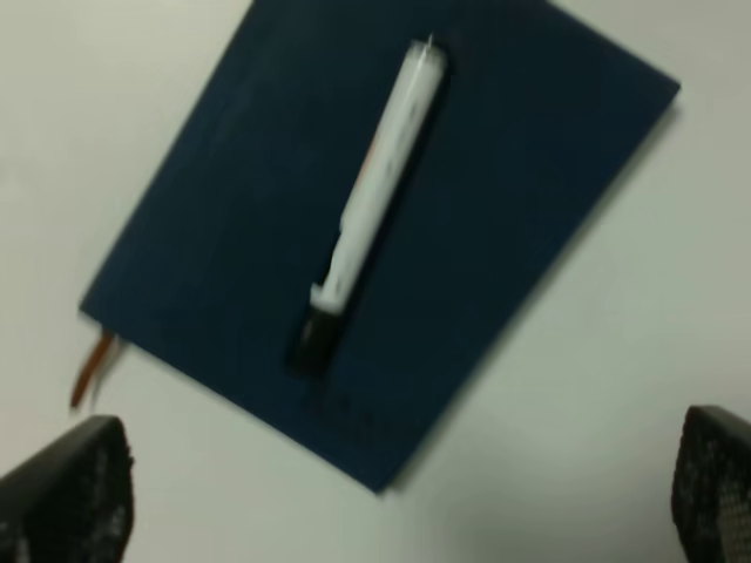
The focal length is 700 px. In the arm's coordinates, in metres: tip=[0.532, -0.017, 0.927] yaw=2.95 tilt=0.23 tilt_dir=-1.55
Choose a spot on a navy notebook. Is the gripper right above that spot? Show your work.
Navy notebook: pixel (204, 280)
Spot straight below the gripper: (404, 294)
Offset right in the picture ≈ -0.082 m
Offset up in the picture ≈ 0.006 m
Picture right, in the arm's axes = (cos(yaw), sin(yaw)) = (cos(2.95), sin(2.95)) = (-0.982, 0.190)
Picture up, in the arm's axes = (-sin(yaw), cos(yaw)) = (-0.190, -0.982)
Move = offset right × picture right + offset up × picture up = -0.082 × (-0.982, 0.190) + 0.006 × (-0.190, -0.982) = (0.079, -0.021) m
Target = tip + move = (0.532, -0.017) + (0.079, -0.021) = (0.611, -0.038) m
Length of the move = √(0.079² + (-0.021)²) = 0.082 m
Lined up (within 0.02 m)? 0.082 ≥ 0.02, so no
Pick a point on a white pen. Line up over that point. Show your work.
White pen: pixel (424, 67)
Spot straight below the gripper: (404, 294)
Offset right in the picture ≈ 0.008 m
Offset up in the picture ≈ 0.087 m
Picture right, in the arm's axes = (cos(yaw), sin(yaw)) = (cos(2.95), sin(2.95)) = (-0.982, 0.190)
Picture up, in the arm's axes = (-sin(yaw), cos(yaw)) = (-0.190, -0.982)
Move = offset right × picture right + offset up × picture up = 0.008 × (-0.982, 0.190) + 0.087 × (-0.190, -0.982) = (-0.024, -0.084) m
Target = tip + move = (0.532, -0.017) + (-0.024, -0.084) = (0.508, -0.101) m
Length of the move = √((-0.024)² + (-0.084)²) = 0.087 m
Lined up to begin with (within 0.02 m)? 0.087 ≥ 0.02, so no
